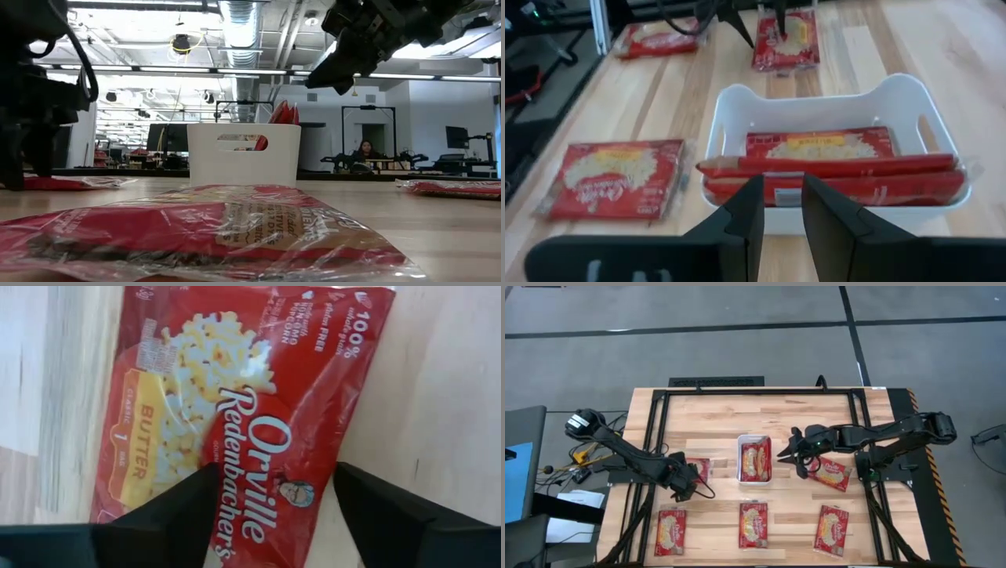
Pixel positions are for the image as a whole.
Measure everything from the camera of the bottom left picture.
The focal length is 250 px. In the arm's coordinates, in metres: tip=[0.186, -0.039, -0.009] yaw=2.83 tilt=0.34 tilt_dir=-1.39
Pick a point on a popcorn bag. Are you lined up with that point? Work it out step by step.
Popcorn bag: at (234, 404)
Spot straight below the gripper: (276, 473)
Gap right in the picture ≈ -0.016 m
Gap up in the picture ≈ 0.030 m
Picture right, in the arm's axes = (cos(yaw), sin(yaw)) = (cos(2.83), sin(2.83)) = (-0.952, 0.307)
Picture up, in the arm's axes = (-sin(yaw), cos(yaw)) = (-0.307, -0.952)
Move = gap right * picture right + gap up * picture up = -0.016 * (-0.952, 0.307) + 0.030 * (-0.307, -0.952) = (0.006, -0.033) m
Target = tip + move = (0.186, -0.039) + (0.006, -0.033) = (0.192, -0.072) m
Length of the move = sqrt(0.006^2 + (-0.033)^2) = 0.034 m
Lined up (within 0.02 m)? 0.034 >= 0.02, so no
